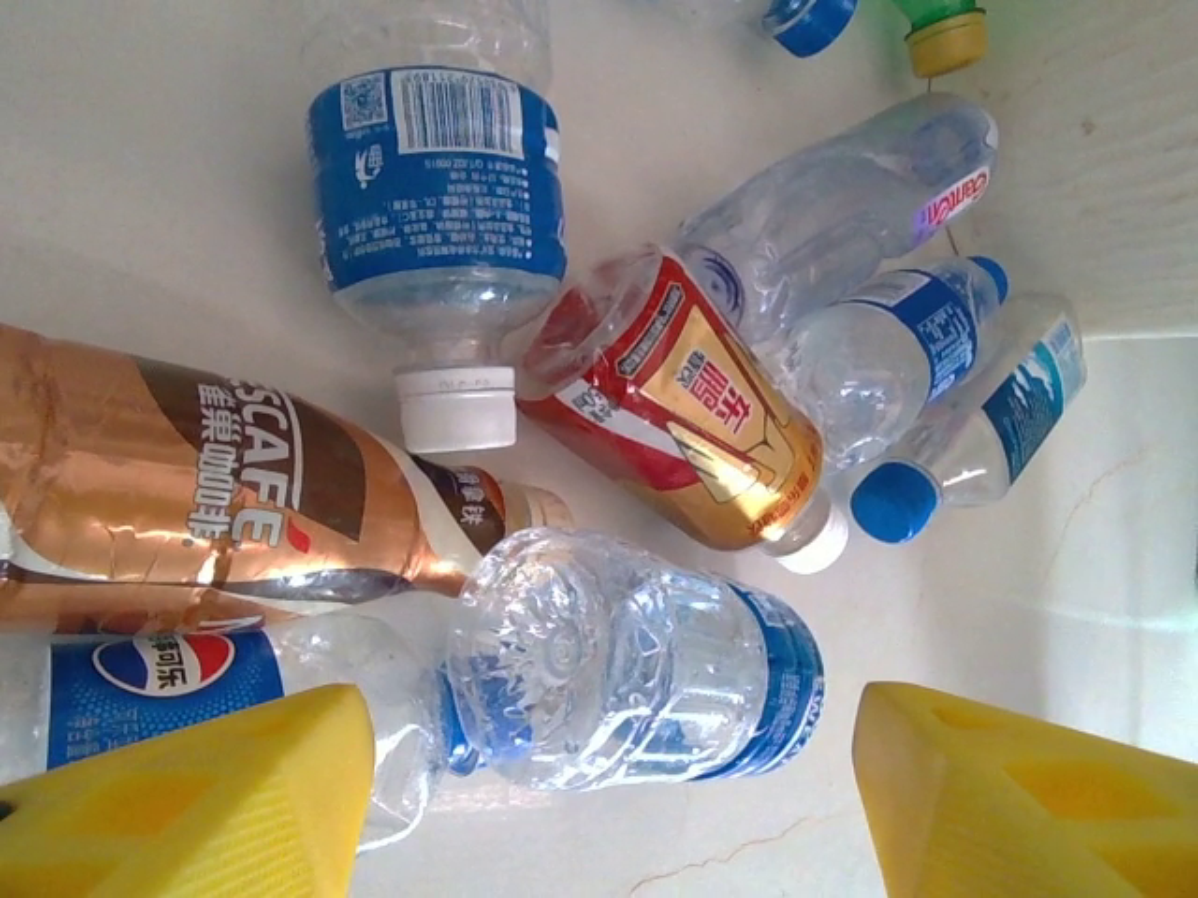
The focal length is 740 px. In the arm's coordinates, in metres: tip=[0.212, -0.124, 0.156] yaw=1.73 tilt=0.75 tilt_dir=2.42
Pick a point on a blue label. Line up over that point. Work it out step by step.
Blue label: pixel (792, 685)
Spot straight below the gripper: (367, 597)
Offset right in the picture ≈ 0.118 m
Offset up in the picture ≈ -0.037 m
Picture right, in the arm's axes = (cos(yaw), sin(yaw)) = (cos(1.73), sin(1.73)) = (-0.159, 0.987)
Picture up, in the arm's axes = (-sin(yaw), cos(yaw)) = (-0.987, -0.159)
Move = offset right × picture right + offset up × picture up = 0.118 × (-0.159, 0.987) + (-0.037) × (-0.987, -0.159) = (0.018, 0.122) m
Goal = tip + move = (0.212, -0.124) + (0.018, 0.122) = (0.230, -0.002) m
Length of the move = √(0.018² + 0.122²) = 0.123 m
Already lined up (within 0.02 m)? 0.123 ≥ 0.02, so no
